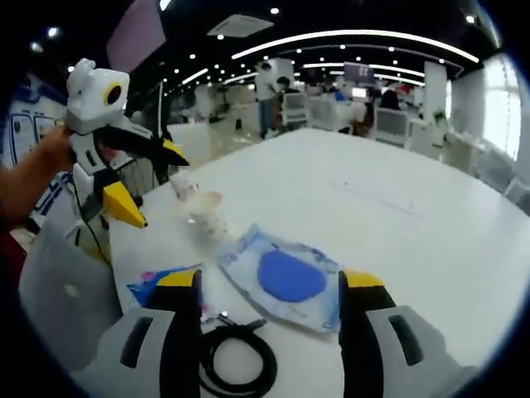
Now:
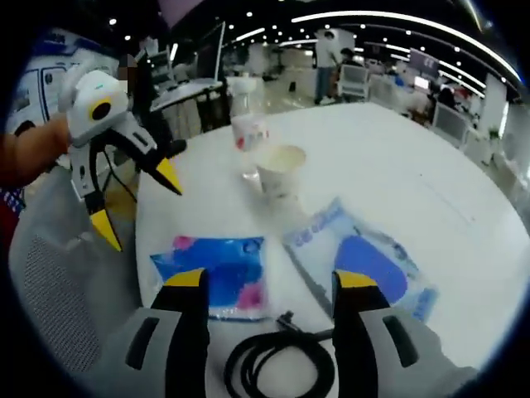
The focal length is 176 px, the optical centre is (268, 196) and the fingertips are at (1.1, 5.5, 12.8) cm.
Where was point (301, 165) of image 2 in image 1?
[218, 205]
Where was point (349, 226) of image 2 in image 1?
[267, 244]
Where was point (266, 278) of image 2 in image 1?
[208, 291]
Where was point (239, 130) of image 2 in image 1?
[176, 186]
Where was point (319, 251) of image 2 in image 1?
[244, 267]
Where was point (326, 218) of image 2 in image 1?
[247, 241]
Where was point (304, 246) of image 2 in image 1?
[232, 264]
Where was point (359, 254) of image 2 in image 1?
[279, 264]
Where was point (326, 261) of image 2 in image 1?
[250, 273]
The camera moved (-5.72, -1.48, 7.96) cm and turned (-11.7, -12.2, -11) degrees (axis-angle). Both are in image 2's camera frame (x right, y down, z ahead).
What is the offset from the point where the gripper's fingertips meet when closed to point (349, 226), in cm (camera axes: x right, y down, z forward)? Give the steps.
Match in image 1: (267, 244)
Lens distortion: too large to triangulate
Depth ≈ 21.9 cm
Right of the camera ≈ 10.9 cm
Down from the camera ≈ 4.2 cm
From the fingertips = (right, down, depth) − fingertips = (10.9, 4.2, 21.9) − (1.1, 5.5, 12.8) = (9.8, -1.3, 9.1) cm
Between the fingers? no
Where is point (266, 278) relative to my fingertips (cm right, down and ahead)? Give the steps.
Match in image 1: (208, 291)
Lens distortion: too large to triangulate
Depth ≈ 18.7 cm
Right of the camera ≈ -0.2 cm
Down from the camera ≈ 9.5 cm
From the fingertips = (right, down, depth) − fingertips = (-0.2, 9.5, 18.7) − (1.1, 5.5, 12.8) = (-1.3, 4.0, 5.9) cm
Between the fingers? no
